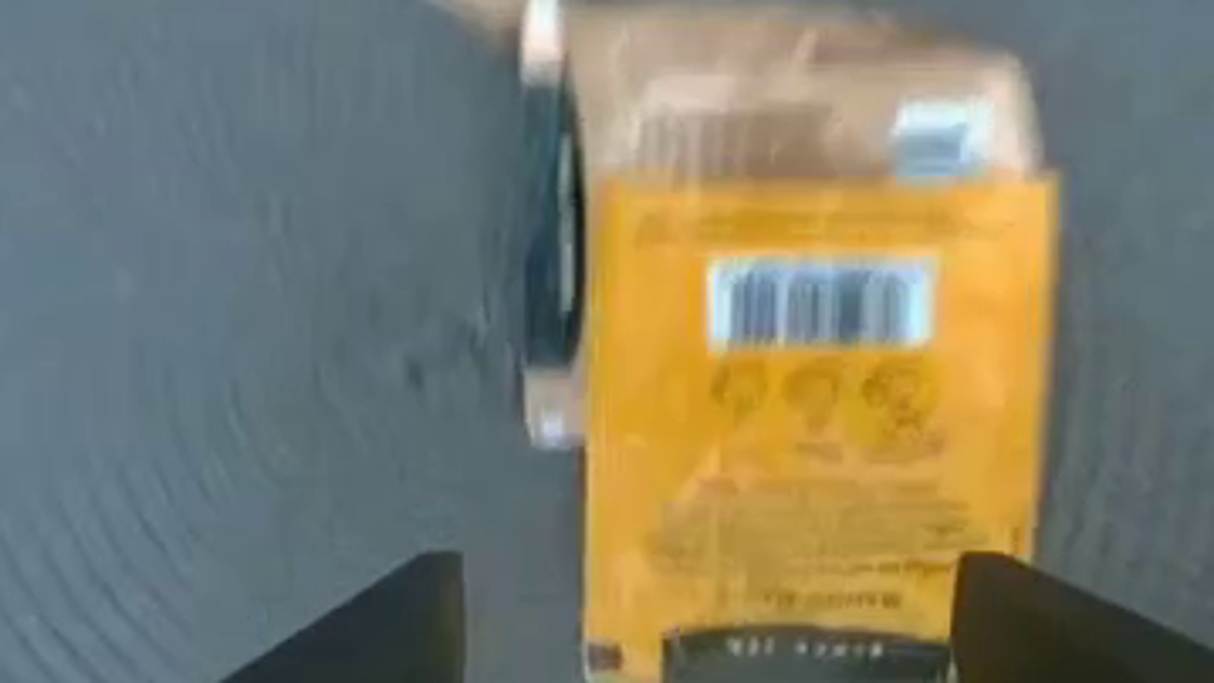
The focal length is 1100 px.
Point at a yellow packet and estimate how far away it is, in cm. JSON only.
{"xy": [816, 309], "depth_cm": 15.2}
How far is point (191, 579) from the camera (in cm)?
16.9
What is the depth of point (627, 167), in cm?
15.4
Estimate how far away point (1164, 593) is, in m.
0.168
